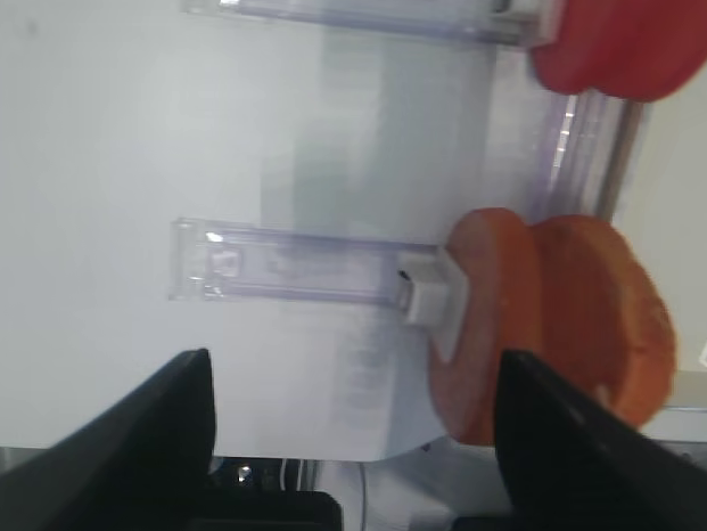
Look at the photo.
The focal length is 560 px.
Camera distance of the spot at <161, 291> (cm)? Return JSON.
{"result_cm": 27.5}
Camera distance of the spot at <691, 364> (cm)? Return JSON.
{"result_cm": 31.2}
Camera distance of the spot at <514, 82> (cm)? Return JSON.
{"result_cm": 25.6}
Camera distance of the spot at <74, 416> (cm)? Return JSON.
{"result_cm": 29.5}
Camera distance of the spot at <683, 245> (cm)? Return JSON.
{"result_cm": 28.8}
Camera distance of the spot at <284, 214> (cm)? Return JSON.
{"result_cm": 26.7}
